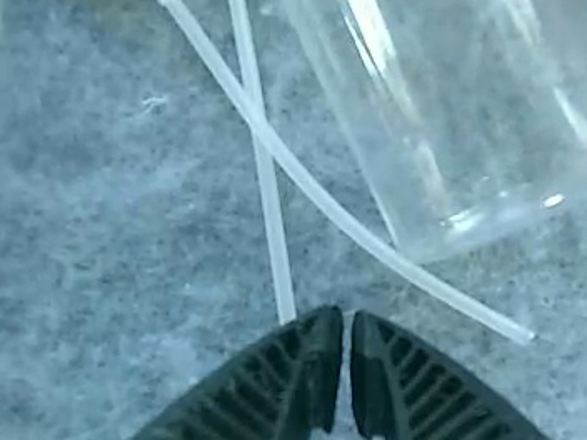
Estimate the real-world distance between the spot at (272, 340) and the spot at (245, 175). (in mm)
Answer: ~38 millimetres
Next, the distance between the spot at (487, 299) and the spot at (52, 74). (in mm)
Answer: ~92 millimetres
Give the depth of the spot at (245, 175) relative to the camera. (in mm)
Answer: ~143 millimetres
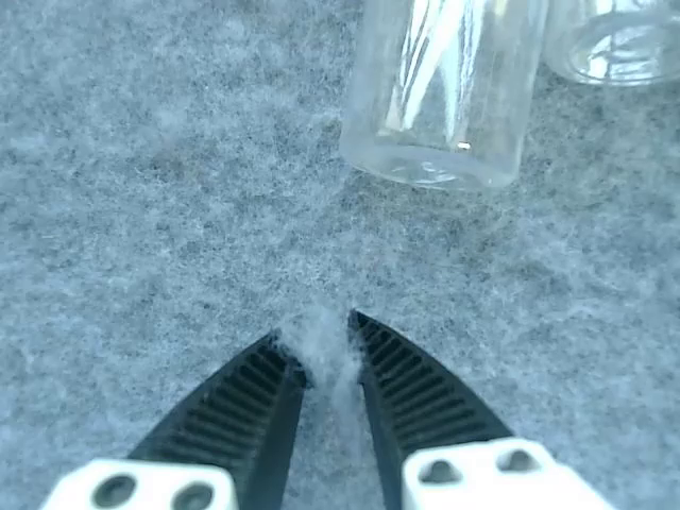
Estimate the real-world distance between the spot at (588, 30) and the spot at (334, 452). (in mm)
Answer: ~134 millimetres
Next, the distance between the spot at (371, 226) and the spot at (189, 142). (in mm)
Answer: ~58 millimetres
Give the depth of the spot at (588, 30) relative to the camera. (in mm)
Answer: ~131 millimetres
